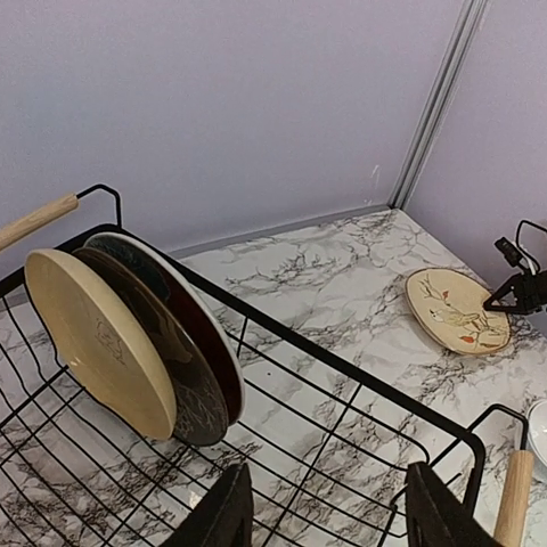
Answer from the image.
If you read the photo like a line of English text, does the tan plate at pixel x=108, y=352 come after or before the middle?
before
In a list sorted by decreasing x-coordinate, would an object exactly at the image centre come after or before the tan plate at pixel x=108, y=352?
before
